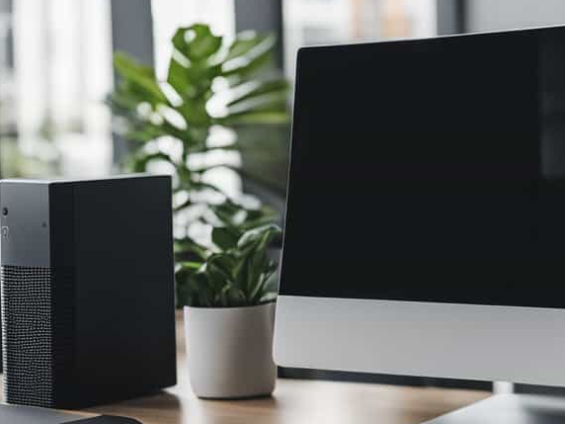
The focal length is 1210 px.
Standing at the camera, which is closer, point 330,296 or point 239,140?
point 330,296

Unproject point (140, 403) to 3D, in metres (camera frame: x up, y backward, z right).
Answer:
(-0.29, -1.81, -0.21)

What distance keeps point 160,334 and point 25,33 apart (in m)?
1.77

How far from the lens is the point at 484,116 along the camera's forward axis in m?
1.57

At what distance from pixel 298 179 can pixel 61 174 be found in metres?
1.95

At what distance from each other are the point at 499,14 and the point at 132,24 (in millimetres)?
1959

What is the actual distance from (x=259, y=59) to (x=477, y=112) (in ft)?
5.58

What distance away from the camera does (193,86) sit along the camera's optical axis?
3.18 m

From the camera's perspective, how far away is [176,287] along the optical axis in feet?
6.33

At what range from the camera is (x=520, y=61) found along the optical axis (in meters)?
1.55

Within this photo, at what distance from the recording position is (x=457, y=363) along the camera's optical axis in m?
1.54

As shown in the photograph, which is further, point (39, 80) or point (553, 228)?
point (39, 80)

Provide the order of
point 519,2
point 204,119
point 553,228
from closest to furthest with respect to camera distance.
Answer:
point 553,228
point 204,119
point 519,2

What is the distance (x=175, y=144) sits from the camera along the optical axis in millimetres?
3379

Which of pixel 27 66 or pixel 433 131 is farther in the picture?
pixel 27 66

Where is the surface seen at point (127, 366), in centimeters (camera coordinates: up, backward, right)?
(-23, -185, -23)

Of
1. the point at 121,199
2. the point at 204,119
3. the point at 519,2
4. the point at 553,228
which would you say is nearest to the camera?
the point at 553,228

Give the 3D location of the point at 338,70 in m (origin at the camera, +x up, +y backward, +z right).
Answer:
(0.20, -1.69, 0.08)

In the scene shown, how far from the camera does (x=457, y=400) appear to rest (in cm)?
172

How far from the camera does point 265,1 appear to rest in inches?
162

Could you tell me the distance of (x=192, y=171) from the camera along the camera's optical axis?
321 centimetres

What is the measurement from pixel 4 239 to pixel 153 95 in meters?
1.38

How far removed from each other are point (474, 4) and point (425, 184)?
368 cm
